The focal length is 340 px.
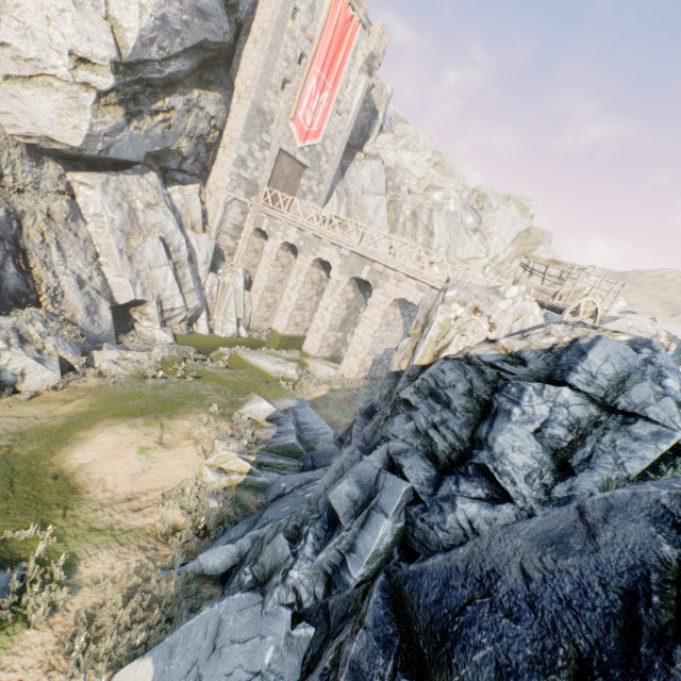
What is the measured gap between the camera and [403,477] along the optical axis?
192 inches

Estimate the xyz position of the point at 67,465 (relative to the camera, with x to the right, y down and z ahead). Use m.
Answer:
(-7.09, 3.25, 8.84)

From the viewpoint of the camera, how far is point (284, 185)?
25.0m

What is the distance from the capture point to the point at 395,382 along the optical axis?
26.2ft

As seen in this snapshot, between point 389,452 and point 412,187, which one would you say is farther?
point 412,187

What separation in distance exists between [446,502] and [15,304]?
16308mm

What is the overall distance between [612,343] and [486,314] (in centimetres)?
221

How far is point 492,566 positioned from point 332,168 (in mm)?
28961

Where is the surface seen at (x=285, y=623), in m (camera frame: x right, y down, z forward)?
(-0.76, 3.90, 4.70)

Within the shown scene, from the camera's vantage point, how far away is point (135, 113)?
53.7ft

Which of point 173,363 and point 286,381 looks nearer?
point 173,363

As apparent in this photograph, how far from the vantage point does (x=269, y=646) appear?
4.54m

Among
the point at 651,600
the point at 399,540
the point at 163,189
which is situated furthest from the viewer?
the point at 163,189

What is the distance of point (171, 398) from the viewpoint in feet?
39.3

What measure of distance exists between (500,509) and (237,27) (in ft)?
89.8

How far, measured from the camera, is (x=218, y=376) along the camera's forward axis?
15.0 m

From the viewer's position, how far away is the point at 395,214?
113 feet

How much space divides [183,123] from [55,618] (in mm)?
21499

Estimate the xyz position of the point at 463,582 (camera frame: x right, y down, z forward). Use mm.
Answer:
(1248, 2459, 3459)

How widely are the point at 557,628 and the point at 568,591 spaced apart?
0.29 meters

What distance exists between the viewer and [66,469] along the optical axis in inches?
344

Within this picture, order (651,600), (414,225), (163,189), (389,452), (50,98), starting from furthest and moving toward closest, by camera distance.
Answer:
1. (414,225)
2. (163,189)
3. (50,98)
4. (389,452)
5. (651,600)

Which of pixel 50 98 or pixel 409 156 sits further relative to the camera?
pixel 409 156
